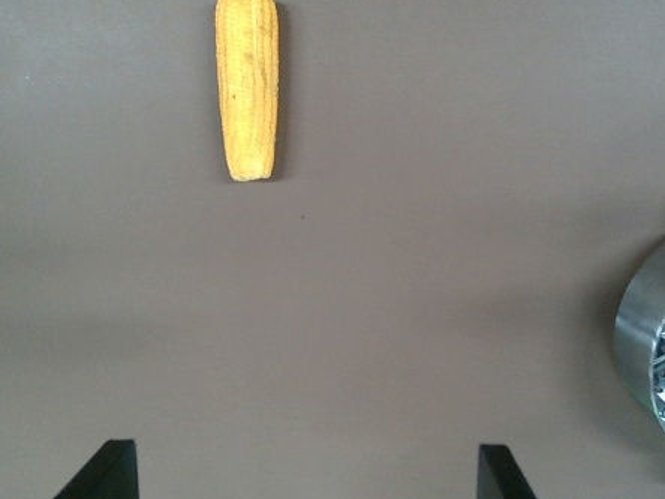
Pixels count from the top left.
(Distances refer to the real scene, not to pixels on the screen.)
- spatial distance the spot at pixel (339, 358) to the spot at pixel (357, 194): 16.8 cm
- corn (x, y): (246, 84)
